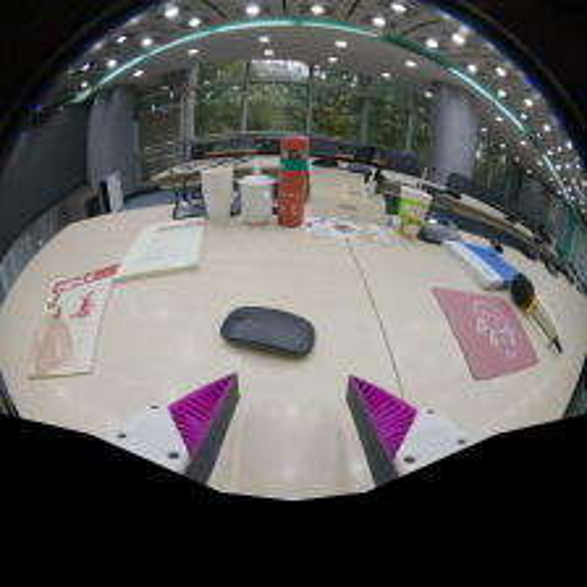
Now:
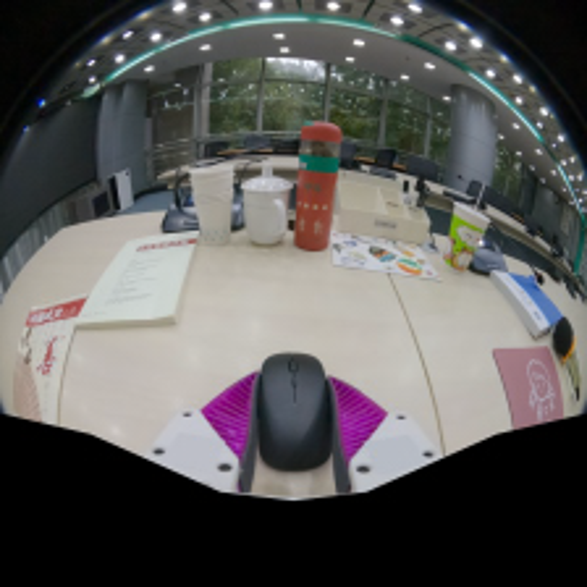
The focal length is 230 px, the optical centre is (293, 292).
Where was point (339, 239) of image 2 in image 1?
[311, 219]
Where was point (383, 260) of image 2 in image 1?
[344, 232]
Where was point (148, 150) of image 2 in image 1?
[136, 153]
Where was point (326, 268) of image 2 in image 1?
[300, 237]
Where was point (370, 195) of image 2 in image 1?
[337, 186]
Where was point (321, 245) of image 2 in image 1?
[296, 222]
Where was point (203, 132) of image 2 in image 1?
[189, 134]
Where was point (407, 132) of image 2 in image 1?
[390, 128]
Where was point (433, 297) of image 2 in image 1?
[381, 254]
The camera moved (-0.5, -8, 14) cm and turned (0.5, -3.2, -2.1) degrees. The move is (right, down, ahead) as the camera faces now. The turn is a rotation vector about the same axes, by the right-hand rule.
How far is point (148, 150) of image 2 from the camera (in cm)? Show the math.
In image 1: (136, 153)
Lens distortion: too large to triangulate
Estimated depth ~ 351.6 cm
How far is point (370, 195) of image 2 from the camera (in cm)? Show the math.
In image 1: (337, 186)
Lens distortion: too large to triangulate
Estimated depth ~ 48.9 cm
